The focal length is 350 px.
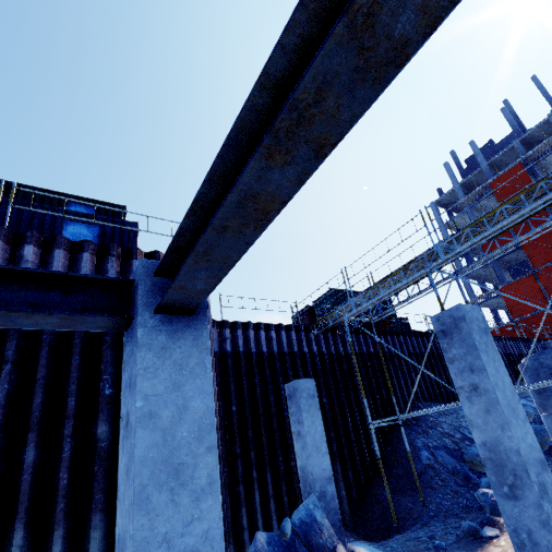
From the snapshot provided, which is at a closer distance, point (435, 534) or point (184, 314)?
point (184, 314)

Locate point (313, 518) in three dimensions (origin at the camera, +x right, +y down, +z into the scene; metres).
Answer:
(0.67, 4.31, 6.03)

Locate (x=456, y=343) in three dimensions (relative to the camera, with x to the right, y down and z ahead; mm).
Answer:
(2999, 1120, 5632)

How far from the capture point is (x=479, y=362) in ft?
17.3

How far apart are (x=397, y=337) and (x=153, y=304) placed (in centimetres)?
1727

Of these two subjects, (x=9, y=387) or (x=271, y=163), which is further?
(x=9, y=387)

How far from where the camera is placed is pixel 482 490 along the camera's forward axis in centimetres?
901

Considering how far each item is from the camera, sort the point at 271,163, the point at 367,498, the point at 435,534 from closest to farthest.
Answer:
the point at 271,163 < the point at 435,534 < the point at 367,498

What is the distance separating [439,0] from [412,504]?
14.3 m

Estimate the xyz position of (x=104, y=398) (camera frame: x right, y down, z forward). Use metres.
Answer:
(-3.20, 2.31, 6.60)

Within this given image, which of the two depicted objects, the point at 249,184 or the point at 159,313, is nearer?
the point at 249,184

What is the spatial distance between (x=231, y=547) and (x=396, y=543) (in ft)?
15.2

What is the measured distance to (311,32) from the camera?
1526 mm

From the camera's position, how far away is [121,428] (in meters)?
2.92

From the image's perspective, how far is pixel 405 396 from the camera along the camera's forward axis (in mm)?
16335

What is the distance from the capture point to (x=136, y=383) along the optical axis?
2.65 m

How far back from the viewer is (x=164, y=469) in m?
2.46

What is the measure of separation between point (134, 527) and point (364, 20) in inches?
116

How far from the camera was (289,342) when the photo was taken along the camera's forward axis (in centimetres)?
1453

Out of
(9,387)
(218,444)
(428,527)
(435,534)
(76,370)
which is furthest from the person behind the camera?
(428,527)

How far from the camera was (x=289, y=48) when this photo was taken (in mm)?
1574

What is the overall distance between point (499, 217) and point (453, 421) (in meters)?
10.4

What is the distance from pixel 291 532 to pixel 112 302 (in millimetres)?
4939
